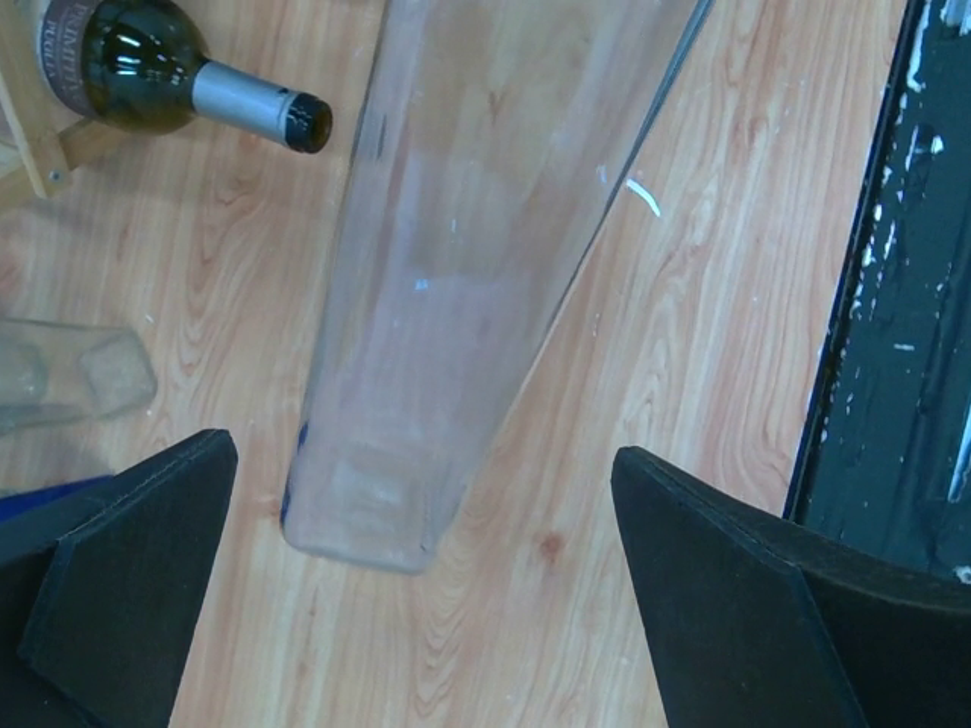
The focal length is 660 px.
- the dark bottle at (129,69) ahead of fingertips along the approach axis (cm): 24.8
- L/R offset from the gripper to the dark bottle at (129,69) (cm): left 15.5
